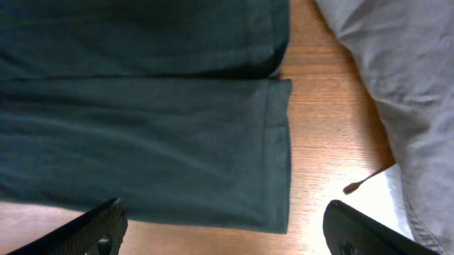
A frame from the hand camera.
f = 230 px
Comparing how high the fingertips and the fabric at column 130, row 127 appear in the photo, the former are lower.
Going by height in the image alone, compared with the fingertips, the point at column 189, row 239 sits lower.
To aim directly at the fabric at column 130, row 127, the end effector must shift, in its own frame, down.
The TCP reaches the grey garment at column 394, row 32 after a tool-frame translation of 12.2 centimeters to the right, 6.5 centimeters up and 10.7 centimeters forward.
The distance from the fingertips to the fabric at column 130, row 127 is 20.0 centimeters.
